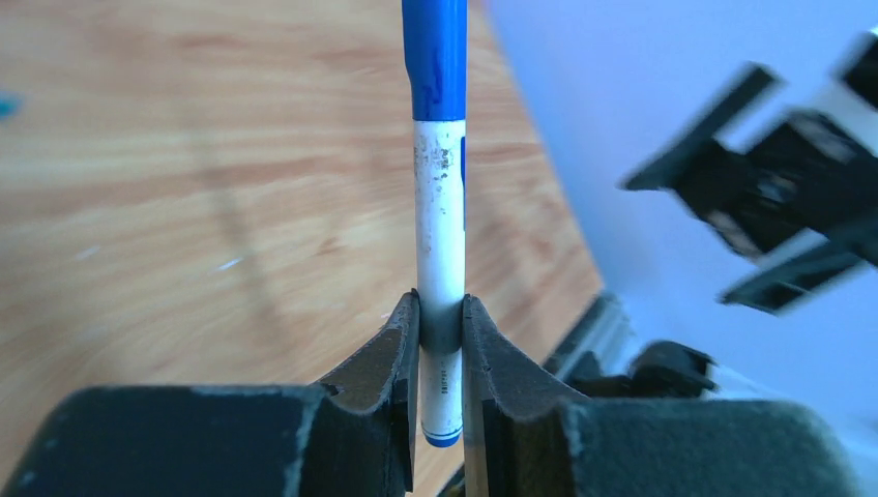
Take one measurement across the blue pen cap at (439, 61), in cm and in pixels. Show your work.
Real size ≈ 1.6 cm
Opposite edges: (405, 61), (466, 61)
Size in the image = 466 − 405 = 61 px
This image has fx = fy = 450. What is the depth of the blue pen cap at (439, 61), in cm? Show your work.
Depth = focal length × real size ÷ size in the image = 450 × 1.6 ÷ 61 = 11.8 cm
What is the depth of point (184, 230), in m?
0.26
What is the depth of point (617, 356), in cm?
69.7
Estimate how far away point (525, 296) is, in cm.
53.6
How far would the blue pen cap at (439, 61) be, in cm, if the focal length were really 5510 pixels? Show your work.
Depth = focal length × real size ÷ size in the image = 5510 × 1.6 ÷ 61 = 144.5 cm
